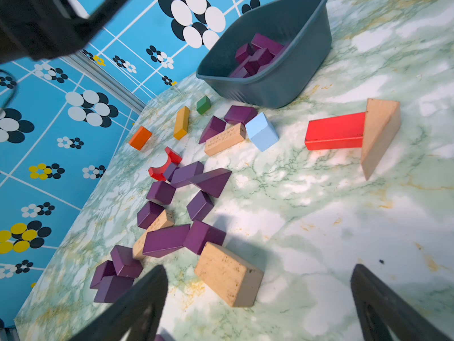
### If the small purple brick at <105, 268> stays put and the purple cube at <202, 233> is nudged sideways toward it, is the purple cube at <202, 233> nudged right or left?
Left.

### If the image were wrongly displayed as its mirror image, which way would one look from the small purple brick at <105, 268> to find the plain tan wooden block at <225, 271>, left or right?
Left.

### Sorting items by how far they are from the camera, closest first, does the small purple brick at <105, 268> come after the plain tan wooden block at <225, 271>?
Yes.

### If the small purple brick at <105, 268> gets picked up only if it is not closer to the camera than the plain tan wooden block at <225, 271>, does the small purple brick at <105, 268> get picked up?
Yes.

